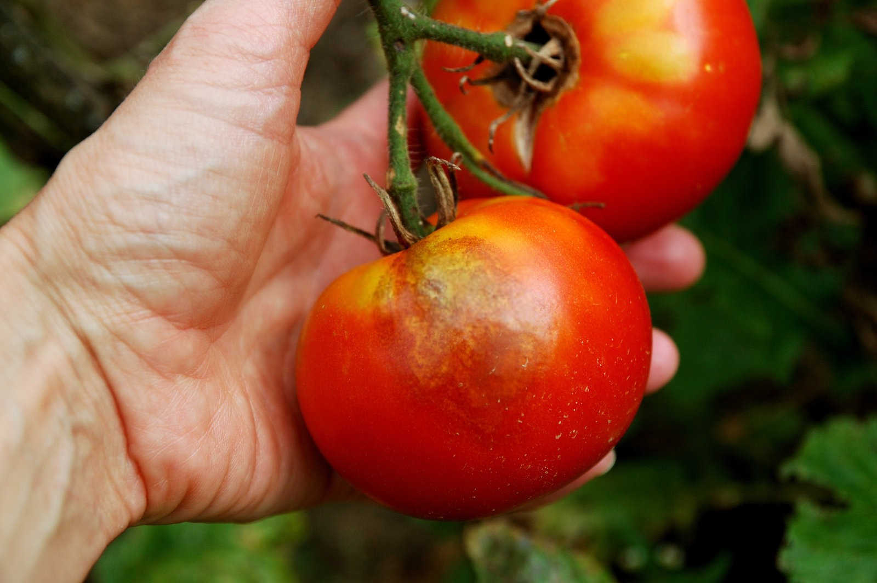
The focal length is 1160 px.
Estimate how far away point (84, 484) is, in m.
0.270
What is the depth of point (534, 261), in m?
0.256
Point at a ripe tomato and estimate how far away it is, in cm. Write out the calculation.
Position in the image: (477, 360)
Endpoints: (314, 439), (638, 281)
Size in pixels = sqrt((638 - 314)^2 + (439 - 281)^2) = 360 px
Physical size ≈ 8.0 cm
Distance from the camera = focal length * physical size / size in pixels = 1160 * 8.0 / 360 = 25.8 cm
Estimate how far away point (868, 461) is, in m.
0.343
